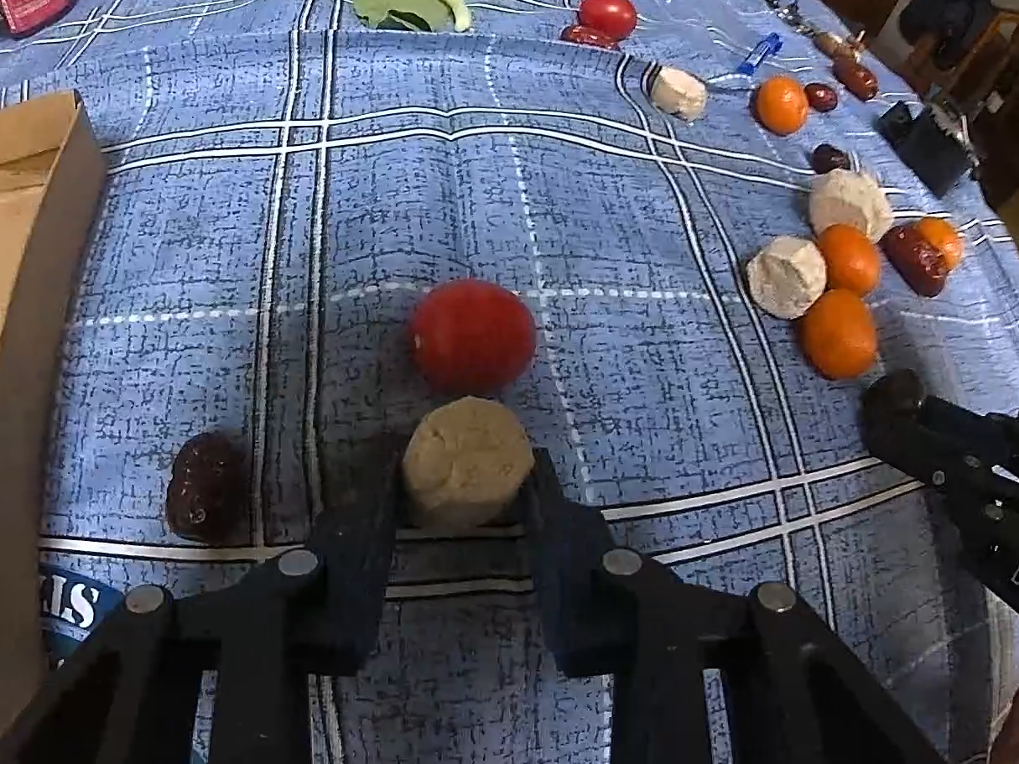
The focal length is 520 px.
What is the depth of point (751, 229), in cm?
19.3
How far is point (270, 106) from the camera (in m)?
0.188
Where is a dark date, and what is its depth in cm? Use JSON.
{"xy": [209, 492], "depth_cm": 10.5}
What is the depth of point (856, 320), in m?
0.143
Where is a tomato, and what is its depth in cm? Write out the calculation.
Location: (474, 337)
Opposite edges: (411, 335), (535, 335)
Size in pixels = 535 − 411 = 124 px
True size ≈ 3.1 cm
Distance = focal length × true size ÷ size in pixels = 520 × 3.1 ÷ 124 = 13.0 cm
